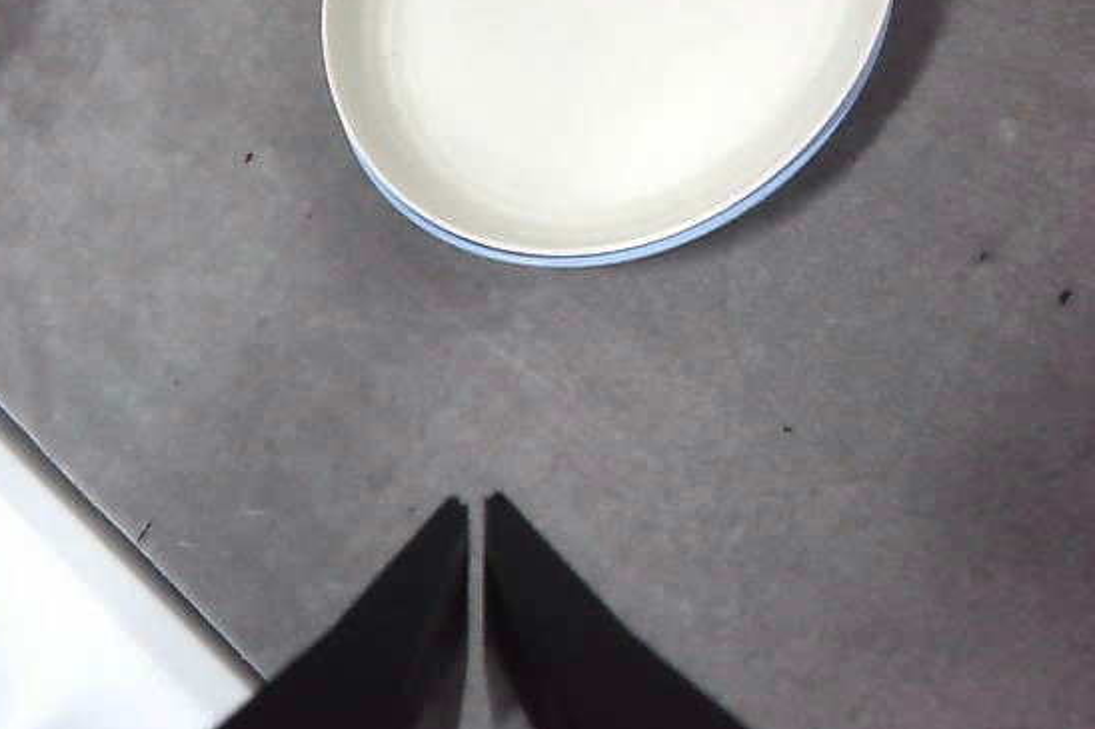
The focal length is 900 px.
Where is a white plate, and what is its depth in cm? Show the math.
Location: (596, 36)
Edges: (324, 47), (876, 47)
Size in the image = 876 - 324 = 552 px
Actual size: about 19.9 cm
Depth = focal length * actual size / size in the image = 900 * 19.9 / 552 = 32.4 cm
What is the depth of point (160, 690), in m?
0.34
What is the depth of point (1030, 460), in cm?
25.9
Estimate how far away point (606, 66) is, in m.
0.33
